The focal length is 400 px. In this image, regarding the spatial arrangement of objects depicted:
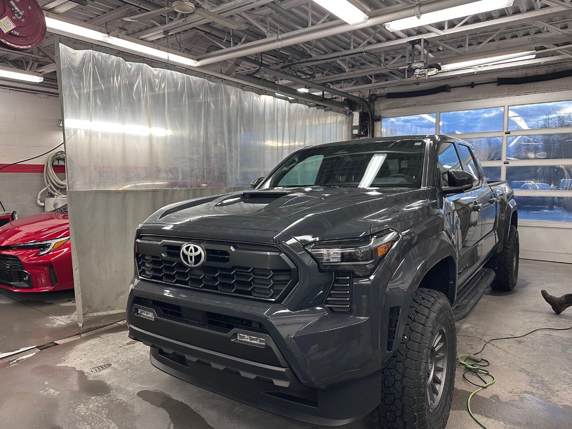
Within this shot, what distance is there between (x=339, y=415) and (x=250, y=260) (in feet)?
2.36

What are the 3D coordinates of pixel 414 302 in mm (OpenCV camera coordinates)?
(639, 436, 1996)

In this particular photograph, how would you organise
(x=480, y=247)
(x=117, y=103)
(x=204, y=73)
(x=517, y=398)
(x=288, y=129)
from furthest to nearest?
(x=288, y=129), (x=204, y=73), (x=117, y=103), (x=480, y=247), (x=517, y=398)

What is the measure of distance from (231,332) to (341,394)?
51cm

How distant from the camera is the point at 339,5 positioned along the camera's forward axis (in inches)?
151

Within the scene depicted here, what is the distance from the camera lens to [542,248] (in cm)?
716

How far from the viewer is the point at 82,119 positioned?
387 centimetres

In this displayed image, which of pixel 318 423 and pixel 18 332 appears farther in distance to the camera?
pixel 18 332

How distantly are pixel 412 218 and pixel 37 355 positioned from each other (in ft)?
10.2

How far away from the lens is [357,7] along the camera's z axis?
3929 millimetres

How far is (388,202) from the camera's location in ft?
6.88

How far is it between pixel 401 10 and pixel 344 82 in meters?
4.45

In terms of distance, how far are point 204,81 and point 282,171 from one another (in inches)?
94.5

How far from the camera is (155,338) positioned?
1975 millimetres

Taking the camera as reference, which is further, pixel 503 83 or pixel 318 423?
pixel 503 83

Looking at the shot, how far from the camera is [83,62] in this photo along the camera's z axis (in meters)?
3.83

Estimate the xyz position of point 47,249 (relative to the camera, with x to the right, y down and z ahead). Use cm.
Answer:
(-259, 38, 434)

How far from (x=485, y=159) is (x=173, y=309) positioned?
7.42m

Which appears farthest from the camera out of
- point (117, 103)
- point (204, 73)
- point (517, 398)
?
point (204, 73)

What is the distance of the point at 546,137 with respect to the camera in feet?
23.4

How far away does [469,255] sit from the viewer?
3024mm

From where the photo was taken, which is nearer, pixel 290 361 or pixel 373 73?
pixel 290 361

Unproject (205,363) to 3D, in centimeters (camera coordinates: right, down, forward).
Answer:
(-36, 67, 181)
